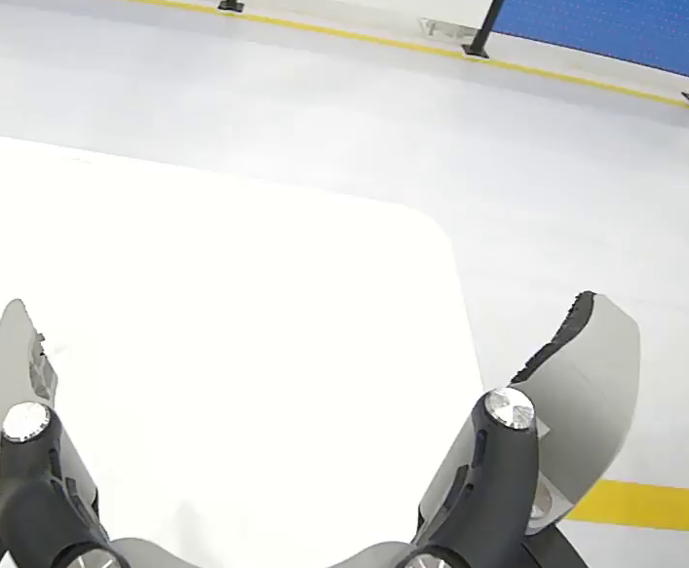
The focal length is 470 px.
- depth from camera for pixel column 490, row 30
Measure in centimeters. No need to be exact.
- I'd say 261 centimeters.
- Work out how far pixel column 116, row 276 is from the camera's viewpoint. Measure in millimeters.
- Depth: 344 millimeters.
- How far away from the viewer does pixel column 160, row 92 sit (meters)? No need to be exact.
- That's 1.83 meters.
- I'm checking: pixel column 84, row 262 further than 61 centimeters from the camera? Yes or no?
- no
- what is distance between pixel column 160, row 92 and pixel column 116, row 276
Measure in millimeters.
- Roughly 1779 millimeters in a straight line.
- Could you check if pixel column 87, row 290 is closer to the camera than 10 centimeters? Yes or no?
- no
